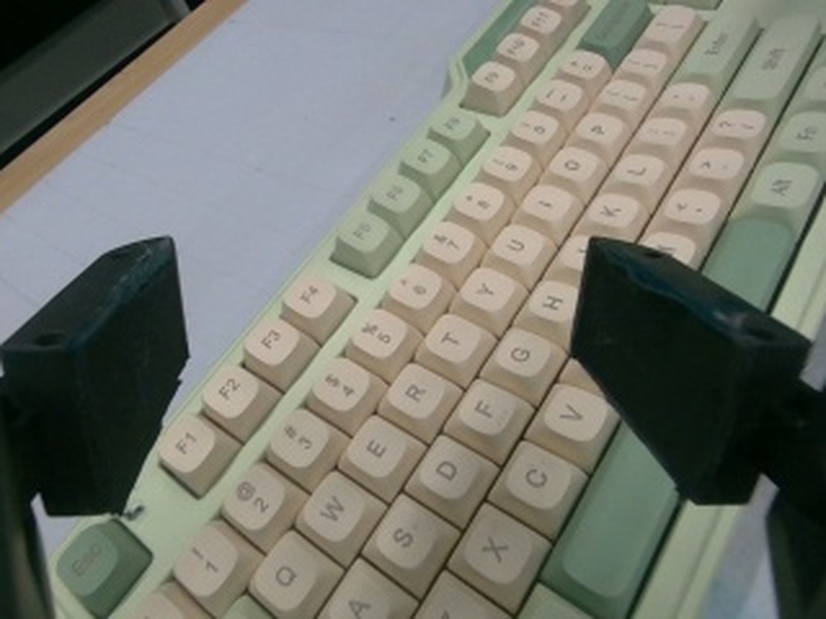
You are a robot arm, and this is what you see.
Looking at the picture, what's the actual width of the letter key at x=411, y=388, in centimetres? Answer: 1.7
